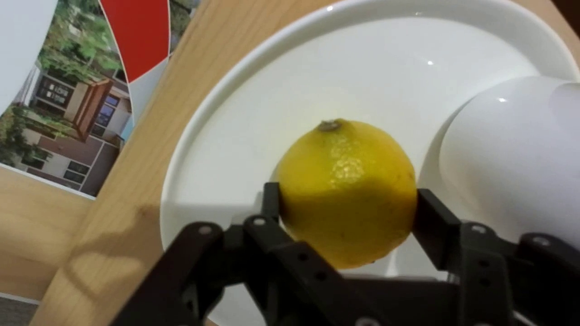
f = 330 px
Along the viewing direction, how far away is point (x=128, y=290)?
Around 22.4cm

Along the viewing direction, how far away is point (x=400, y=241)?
Around 15.6cm

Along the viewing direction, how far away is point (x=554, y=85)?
Around 15.7cm

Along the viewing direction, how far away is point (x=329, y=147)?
Around 14.7cm

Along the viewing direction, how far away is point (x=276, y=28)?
Around 16.1cm

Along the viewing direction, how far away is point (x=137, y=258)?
Around 21.3cm

